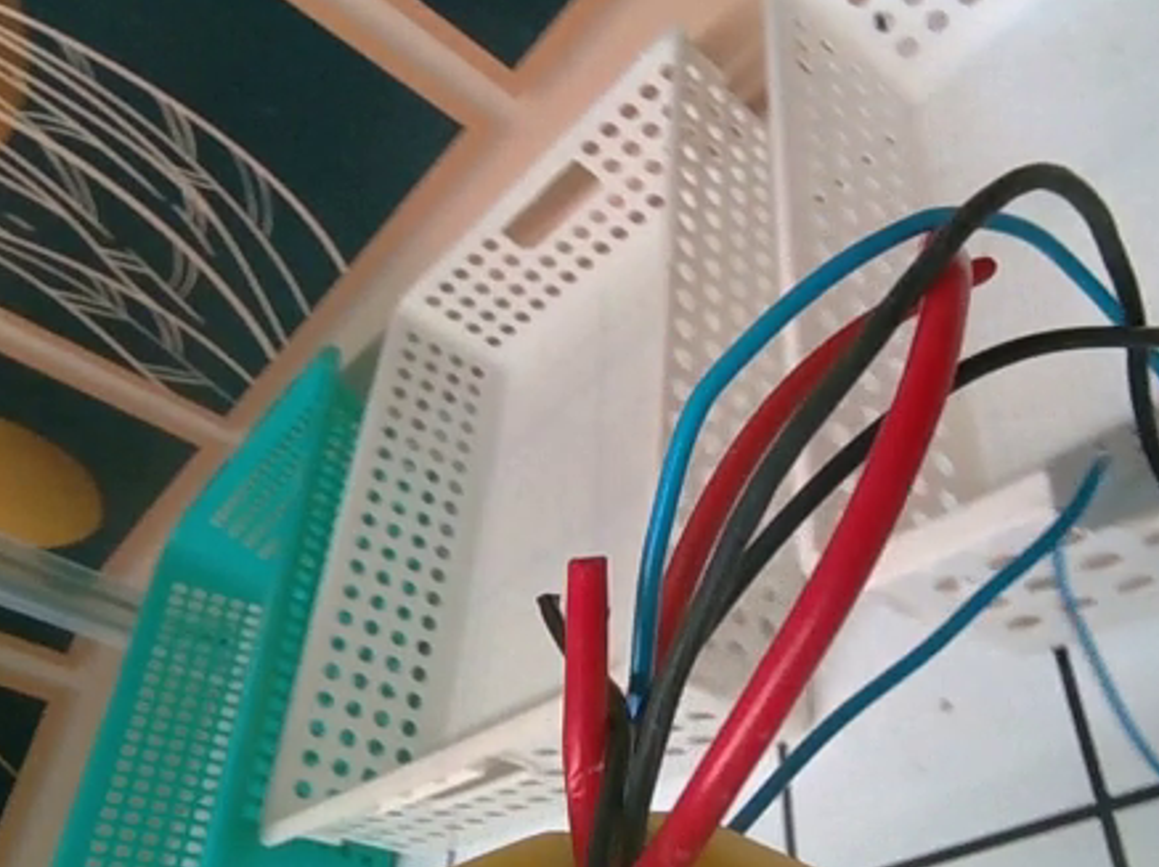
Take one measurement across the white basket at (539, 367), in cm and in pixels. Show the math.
True size ≈ 37.6 cm
Edge pixels: (361, 840), (691, 52)
Size in pixels = sqrt((691 - 361)^2 + (840 - 52)^2) = 854 px
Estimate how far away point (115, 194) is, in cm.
61.3
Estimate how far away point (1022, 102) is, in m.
0.386
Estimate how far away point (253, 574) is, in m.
0.770
